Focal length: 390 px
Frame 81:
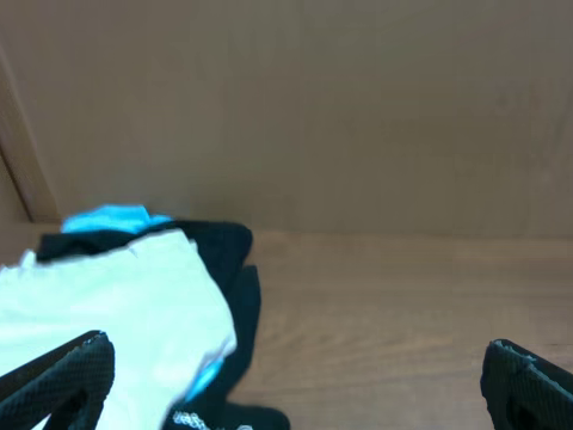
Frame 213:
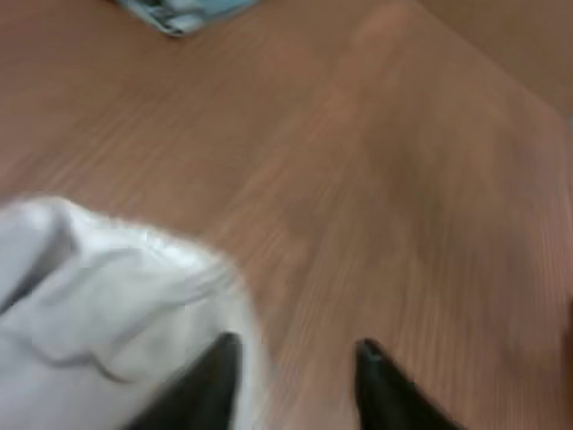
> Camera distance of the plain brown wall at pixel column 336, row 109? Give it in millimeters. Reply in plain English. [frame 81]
Close to 562 mm.
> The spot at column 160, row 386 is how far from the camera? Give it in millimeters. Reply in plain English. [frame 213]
I'd say 219 mm.
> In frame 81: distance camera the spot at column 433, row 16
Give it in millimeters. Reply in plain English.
Roughly 491 mm from the viewpoint.
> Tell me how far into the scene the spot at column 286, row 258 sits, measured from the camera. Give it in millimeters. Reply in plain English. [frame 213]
About 292 mm from the camera.
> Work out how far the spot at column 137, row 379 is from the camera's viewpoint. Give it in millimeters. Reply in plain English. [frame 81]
I'd estimate 356 mm.
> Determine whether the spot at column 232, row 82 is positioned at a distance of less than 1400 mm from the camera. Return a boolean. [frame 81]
True
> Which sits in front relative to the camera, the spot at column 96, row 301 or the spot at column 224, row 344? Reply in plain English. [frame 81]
The spot at column 224, row 344 sits closer.
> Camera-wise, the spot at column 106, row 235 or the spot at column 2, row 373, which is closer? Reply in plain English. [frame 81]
The spot at column 2, row 373 is in front.
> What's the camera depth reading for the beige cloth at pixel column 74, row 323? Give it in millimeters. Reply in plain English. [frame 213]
The camera is 217 mm from the beige cloth at pixel column 74, row 323.
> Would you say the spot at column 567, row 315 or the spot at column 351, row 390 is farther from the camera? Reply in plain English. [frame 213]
The spot at column 567, row 315, I'd say.
